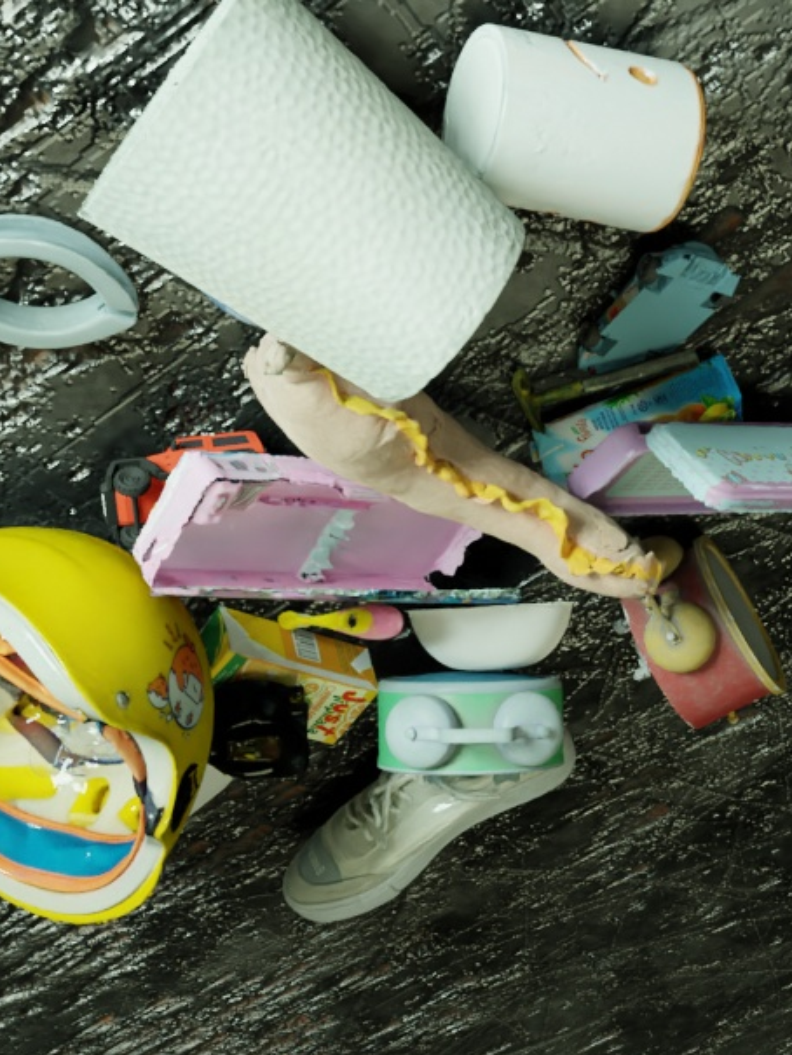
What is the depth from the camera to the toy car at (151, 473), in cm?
90.6
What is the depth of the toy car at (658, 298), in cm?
90.9
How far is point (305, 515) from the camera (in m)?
0.864
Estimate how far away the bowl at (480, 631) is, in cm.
102.7
